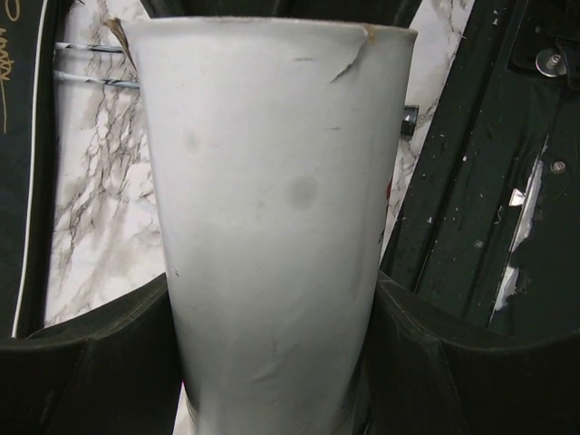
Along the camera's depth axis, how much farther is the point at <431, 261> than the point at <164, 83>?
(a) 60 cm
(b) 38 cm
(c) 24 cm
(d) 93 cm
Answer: c
